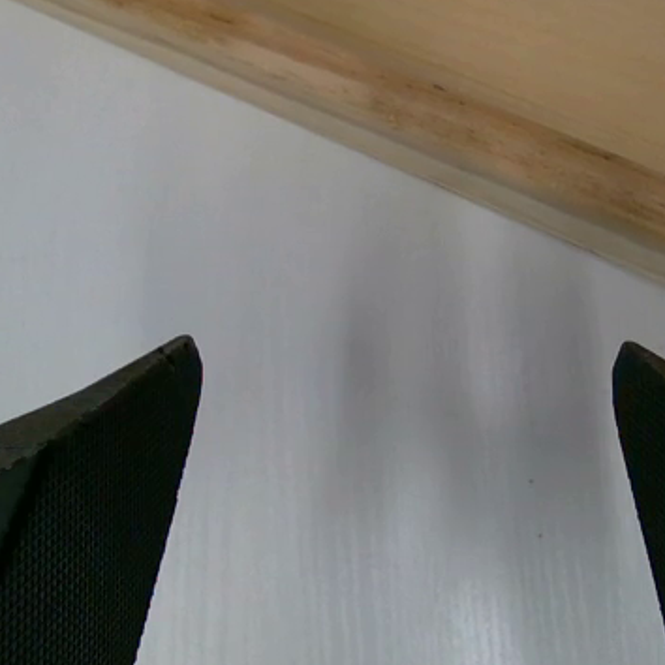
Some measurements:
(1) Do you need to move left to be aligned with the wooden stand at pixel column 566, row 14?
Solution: Nope
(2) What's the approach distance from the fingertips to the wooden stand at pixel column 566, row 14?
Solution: 5 inches
